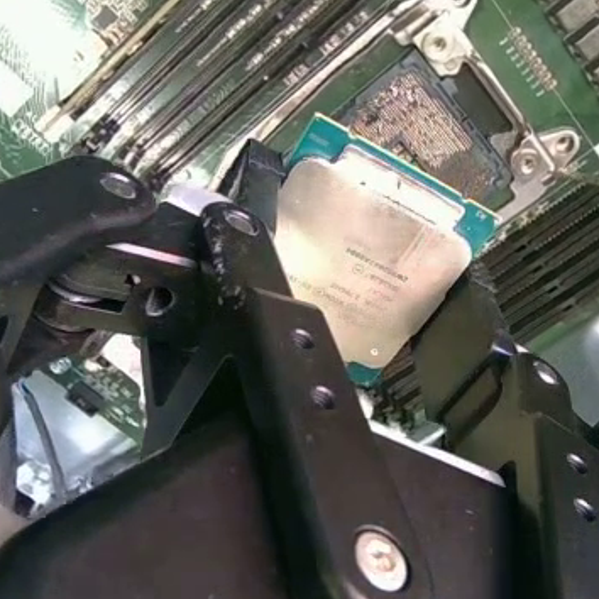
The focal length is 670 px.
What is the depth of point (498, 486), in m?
0.094
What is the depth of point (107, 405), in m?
0.256
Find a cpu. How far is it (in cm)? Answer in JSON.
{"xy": [378, 266], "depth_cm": 14.2}
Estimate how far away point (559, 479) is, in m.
0.091
